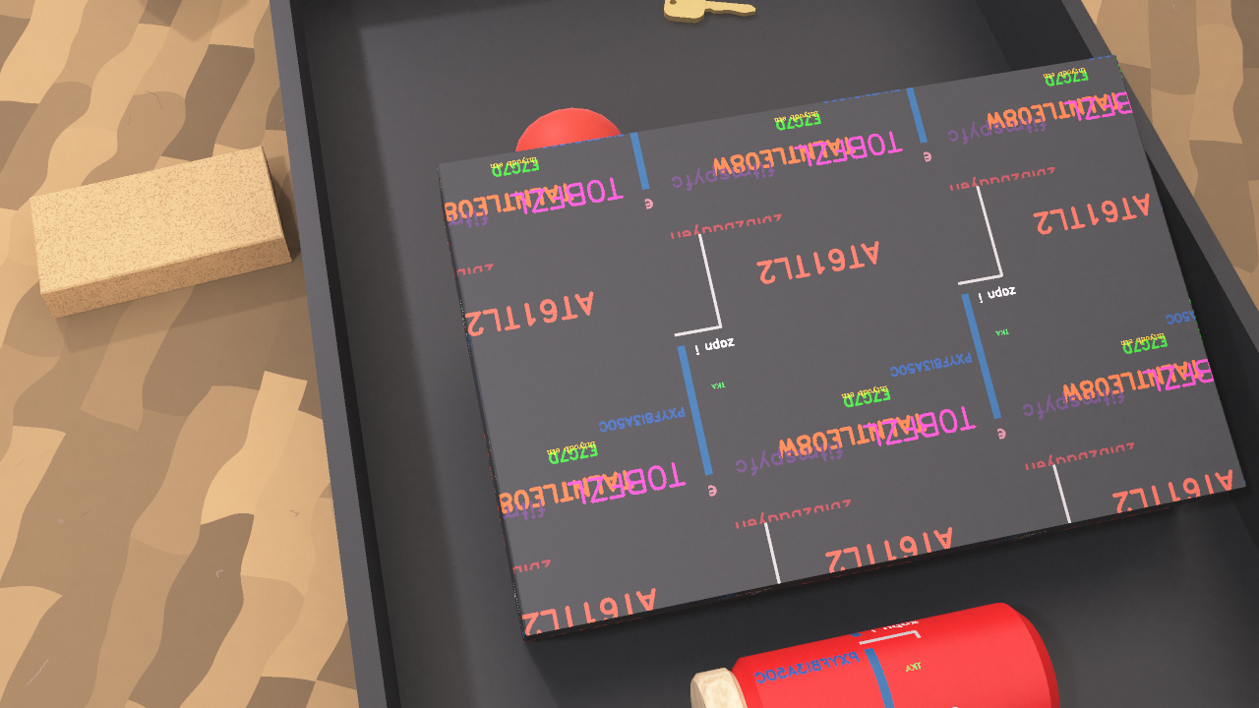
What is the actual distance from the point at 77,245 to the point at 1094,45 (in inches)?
20.02

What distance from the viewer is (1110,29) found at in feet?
2.682

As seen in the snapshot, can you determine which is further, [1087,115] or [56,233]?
[56,233]

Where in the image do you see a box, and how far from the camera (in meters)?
[826, 341], 0.583 meters

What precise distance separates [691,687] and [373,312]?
0.830ft

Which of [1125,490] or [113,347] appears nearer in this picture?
[1125,490]

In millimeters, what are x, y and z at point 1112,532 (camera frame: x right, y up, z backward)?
(216, -80, -638)

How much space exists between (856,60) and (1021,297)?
24.9 centimetres

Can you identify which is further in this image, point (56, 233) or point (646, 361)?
point (56, 233)

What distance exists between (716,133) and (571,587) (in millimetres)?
198

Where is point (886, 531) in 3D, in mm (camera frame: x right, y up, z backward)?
(102, -70, -567)

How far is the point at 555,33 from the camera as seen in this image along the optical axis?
2.645ft

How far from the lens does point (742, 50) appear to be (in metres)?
0.801

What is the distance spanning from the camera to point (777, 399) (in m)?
0.576

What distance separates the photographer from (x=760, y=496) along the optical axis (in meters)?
0.566

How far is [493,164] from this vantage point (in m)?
0.588

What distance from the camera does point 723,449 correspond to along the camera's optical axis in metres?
0.569

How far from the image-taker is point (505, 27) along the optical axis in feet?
2.653
